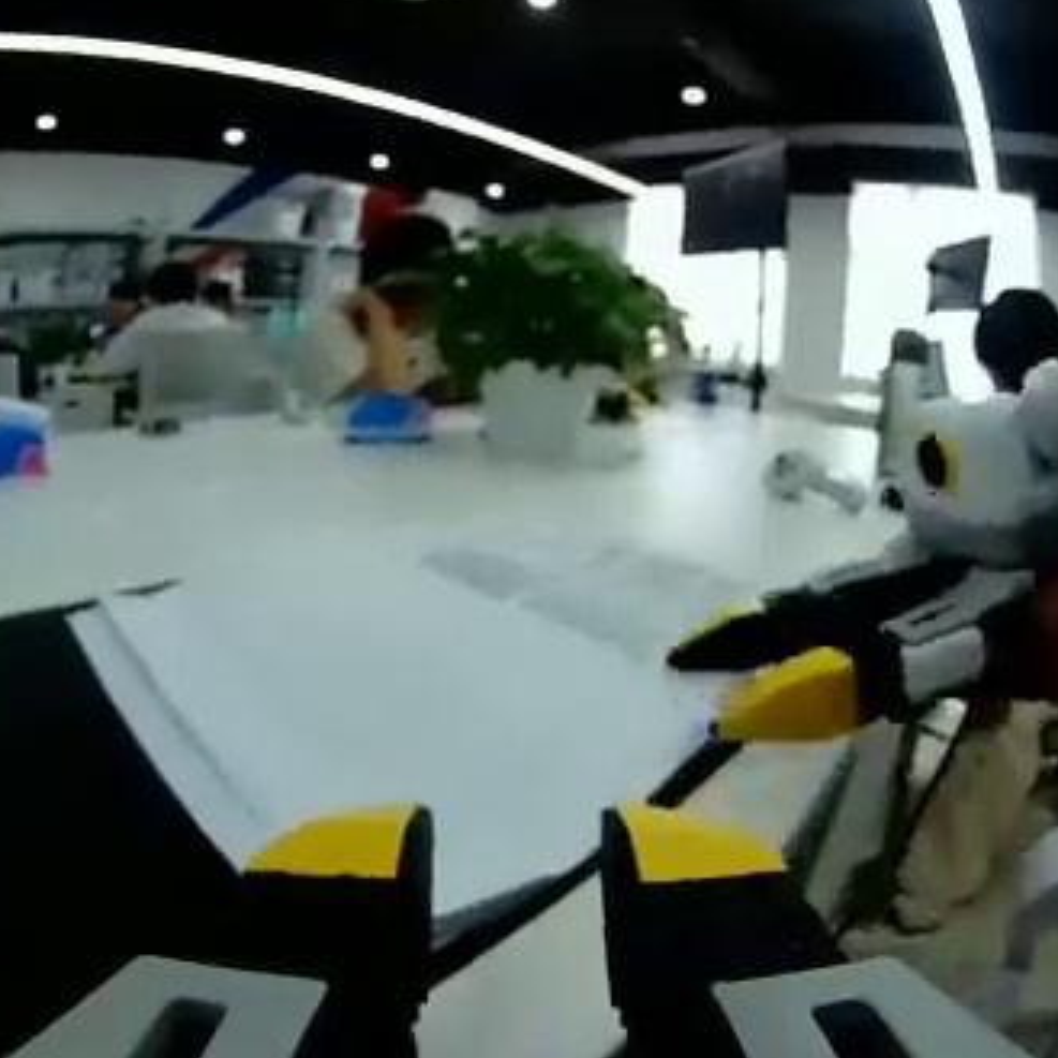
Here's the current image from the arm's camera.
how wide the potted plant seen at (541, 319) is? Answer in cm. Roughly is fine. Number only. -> 27
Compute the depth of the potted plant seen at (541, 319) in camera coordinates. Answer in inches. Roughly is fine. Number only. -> 32
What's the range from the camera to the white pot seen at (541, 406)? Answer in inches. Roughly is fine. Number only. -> 35
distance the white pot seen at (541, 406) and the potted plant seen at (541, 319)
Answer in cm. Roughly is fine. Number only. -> 13
